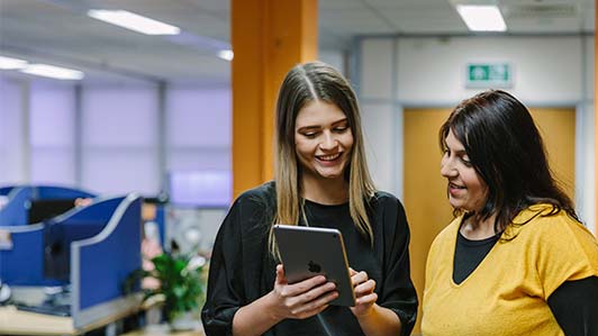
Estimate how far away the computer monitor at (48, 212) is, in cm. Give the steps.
Opposite edges: (27, 212), (74, 205)
True span ≈ 26.7 cm
Apparent span = √((74 − 27)² + (212 − 205)²) = 48 px
Focal length ≈ 920 px
Depth = focal length × true span ÷ apparent span = 920 × 26.7 ÷ 48 = 511.8 cm
